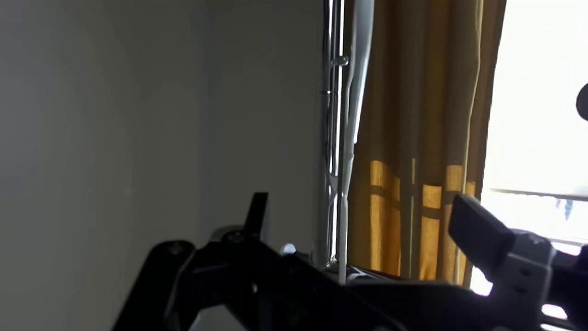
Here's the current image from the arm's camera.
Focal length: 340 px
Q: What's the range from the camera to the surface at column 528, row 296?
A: 81 millimetres
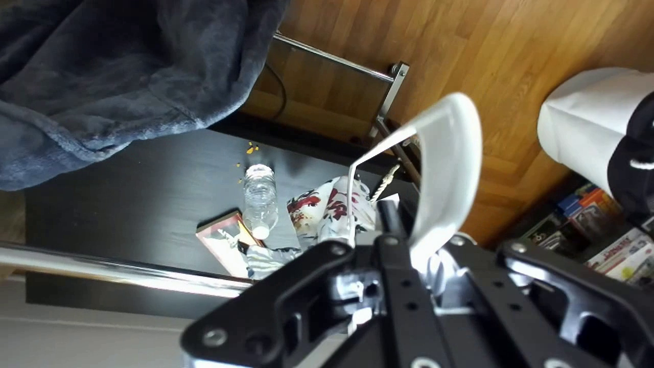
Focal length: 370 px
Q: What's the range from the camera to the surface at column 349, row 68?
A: 1142 millimetres
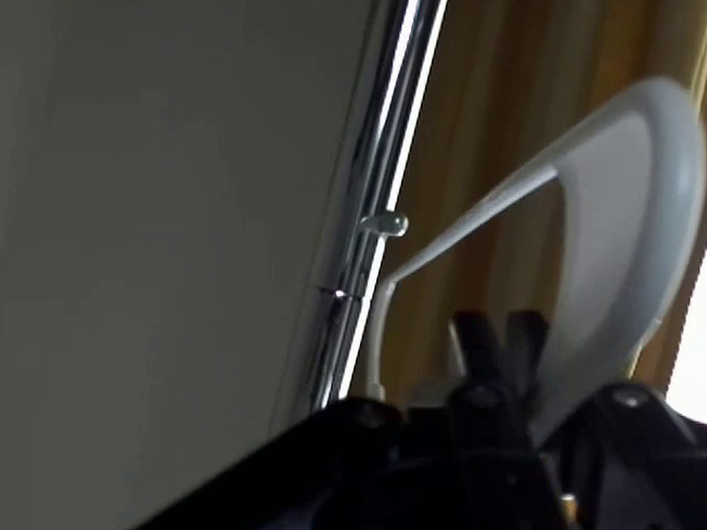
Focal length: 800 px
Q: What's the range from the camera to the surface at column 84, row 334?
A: 1322 millimetres
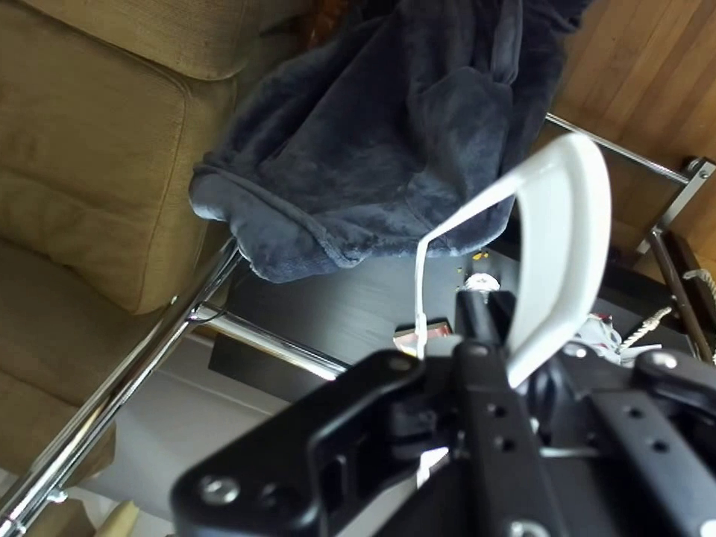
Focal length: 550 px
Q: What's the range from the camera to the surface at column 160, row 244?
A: 1147 millimetres
